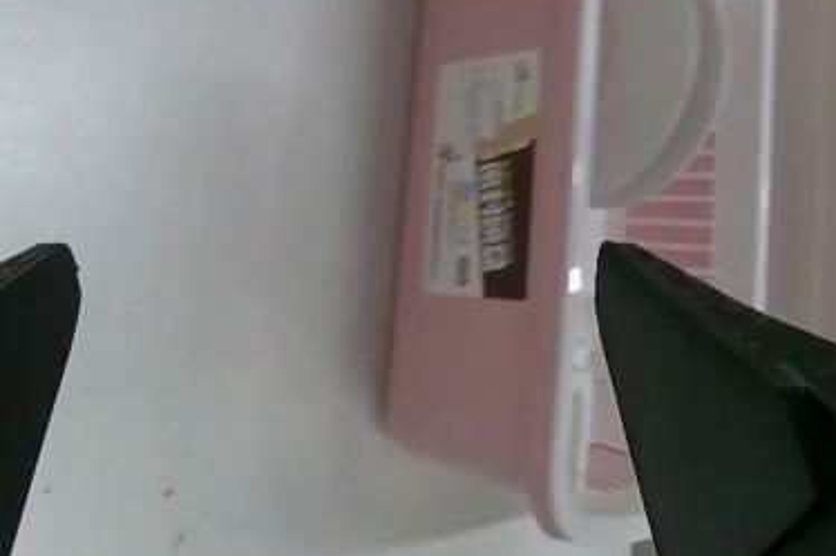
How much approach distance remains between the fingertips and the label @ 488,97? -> 11.5 in.
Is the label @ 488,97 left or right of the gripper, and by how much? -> Right by 3.3 in.
